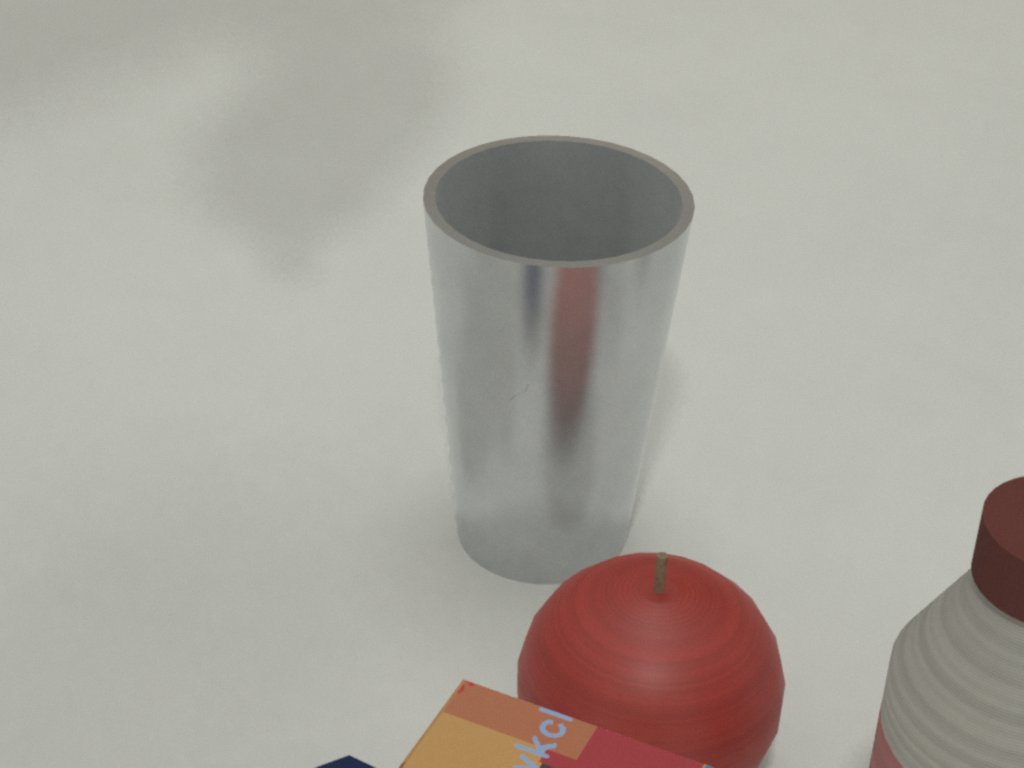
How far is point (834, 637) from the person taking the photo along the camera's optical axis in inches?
20.63

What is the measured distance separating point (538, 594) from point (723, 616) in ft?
0.321

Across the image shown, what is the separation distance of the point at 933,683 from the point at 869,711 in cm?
13.5

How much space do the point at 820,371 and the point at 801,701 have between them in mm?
154

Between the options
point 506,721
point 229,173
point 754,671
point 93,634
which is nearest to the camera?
point 506,721

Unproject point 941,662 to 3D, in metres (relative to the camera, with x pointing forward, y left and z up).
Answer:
(0.369, -0.081, -0.052)

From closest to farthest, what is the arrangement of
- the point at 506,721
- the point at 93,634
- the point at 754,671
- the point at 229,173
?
the point at 506,721 < the point at 754,671 < the point at 93,634 < the point at 229,173

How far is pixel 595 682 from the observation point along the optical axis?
0.437 m

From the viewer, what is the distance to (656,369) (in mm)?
511

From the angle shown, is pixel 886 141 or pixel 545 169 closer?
pixel 545 169

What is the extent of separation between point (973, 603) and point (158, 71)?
51.4 cm

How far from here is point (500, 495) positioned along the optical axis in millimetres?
521

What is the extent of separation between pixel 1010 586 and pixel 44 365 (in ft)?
1.172

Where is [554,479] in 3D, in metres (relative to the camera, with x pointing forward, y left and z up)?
(0.513, -0.011, -0.025)

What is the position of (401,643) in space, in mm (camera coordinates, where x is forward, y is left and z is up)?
(517, 29, -68)

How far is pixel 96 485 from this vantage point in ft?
1.865

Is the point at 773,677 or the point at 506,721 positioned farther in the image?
the point at 773,677

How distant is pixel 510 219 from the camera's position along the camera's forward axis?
532 mm

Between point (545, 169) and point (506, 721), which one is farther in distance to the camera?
point (545, 169)

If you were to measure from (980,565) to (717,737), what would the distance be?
0.318 feet

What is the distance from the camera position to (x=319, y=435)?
0.592 m

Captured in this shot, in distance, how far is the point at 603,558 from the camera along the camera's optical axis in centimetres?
54.1

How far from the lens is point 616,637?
43.9cm
